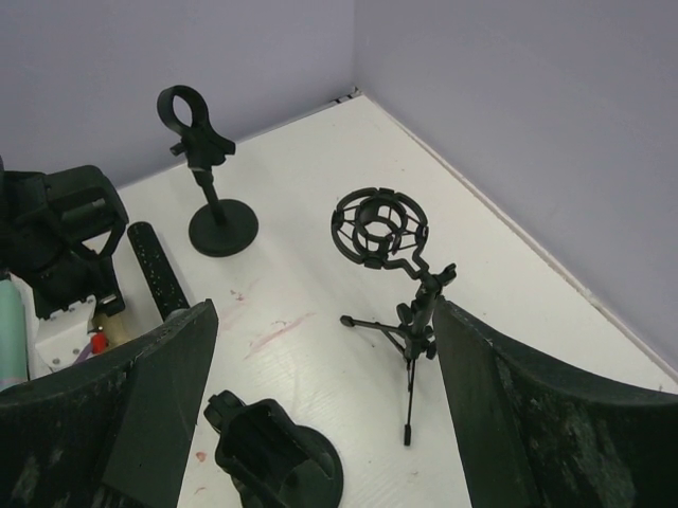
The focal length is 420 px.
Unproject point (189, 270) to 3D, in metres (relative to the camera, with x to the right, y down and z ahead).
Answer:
(-0.231, 0.021, 0.628)

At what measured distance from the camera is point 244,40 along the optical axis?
718 mm

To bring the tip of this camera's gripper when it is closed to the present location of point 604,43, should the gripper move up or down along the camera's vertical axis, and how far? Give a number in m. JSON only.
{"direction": "up", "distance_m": 0.246}

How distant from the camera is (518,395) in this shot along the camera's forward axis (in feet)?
0.259

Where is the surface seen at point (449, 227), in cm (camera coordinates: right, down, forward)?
(17.3, -4.7, 67.0)

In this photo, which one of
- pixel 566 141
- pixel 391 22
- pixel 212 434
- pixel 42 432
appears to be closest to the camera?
pixel 42 432

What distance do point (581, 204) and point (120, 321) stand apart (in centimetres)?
62.2

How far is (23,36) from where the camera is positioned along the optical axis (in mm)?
553

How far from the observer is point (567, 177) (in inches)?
21.85

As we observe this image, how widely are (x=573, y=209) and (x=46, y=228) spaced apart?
0.628 m

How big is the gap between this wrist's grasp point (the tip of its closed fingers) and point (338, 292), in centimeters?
45.5

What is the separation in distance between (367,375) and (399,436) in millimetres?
83

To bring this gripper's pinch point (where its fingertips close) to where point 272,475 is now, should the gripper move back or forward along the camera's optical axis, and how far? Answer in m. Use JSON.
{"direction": "forward", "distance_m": 0.064}

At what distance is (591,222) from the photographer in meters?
0.552

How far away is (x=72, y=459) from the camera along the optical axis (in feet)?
0.228

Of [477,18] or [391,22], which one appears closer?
[477,18]

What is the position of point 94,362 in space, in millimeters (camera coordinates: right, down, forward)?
(-56, 24, 94)

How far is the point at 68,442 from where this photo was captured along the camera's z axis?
0.224 feet

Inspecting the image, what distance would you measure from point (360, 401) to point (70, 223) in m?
0.375

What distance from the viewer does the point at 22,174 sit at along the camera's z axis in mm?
393

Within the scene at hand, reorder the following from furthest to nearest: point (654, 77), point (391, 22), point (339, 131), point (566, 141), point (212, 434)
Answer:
point (339, 131) → point (391, 22) → point (566, 141) → point (212, 434) → point (654, 77)

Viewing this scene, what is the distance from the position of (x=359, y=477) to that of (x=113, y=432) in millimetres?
445

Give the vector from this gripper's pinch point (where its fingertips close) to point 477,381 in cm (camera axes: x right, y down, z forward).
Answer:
(4.0, 1.2, -4.6)

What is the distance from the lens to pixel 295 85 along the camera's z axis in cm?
83.6

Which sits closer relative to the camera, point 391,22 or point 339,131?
point 391,22

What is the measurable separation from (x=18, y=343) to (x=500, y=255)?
690mm

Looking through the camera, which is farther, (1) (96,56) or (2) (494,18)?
(1) (96,56)
